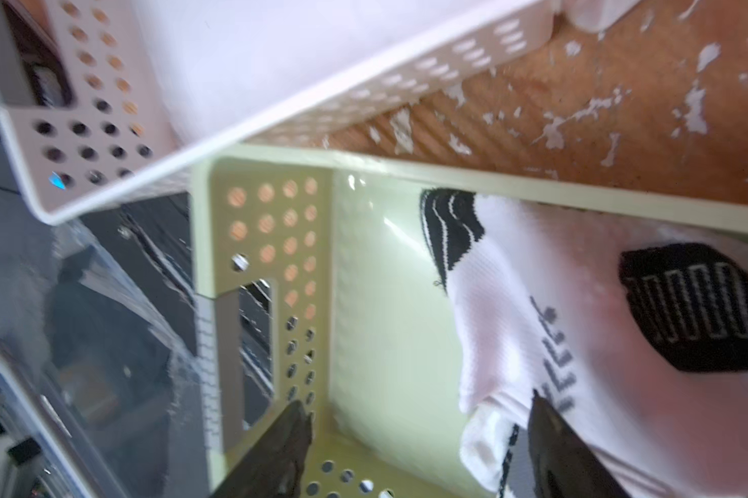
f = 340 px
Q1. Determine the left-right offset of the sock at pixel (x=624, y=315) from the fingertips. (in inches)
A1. right 2.6

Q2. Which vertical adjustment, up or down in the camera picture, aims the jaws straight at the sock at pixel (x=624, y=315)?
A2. up

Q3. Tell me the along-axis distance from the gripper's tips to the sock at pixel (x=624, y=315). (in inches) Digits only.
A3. 1.0

